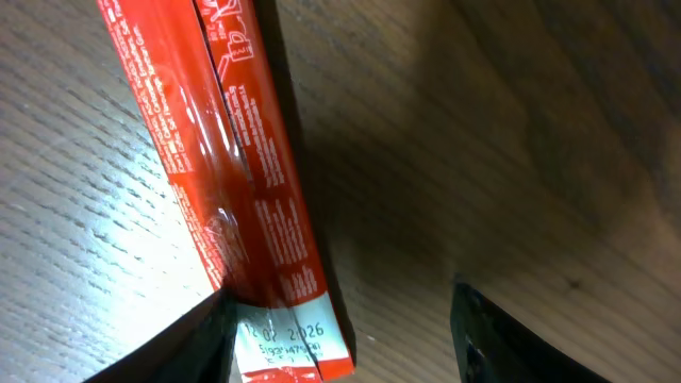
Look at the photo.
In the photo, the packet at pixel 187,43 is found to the left of the gripper.
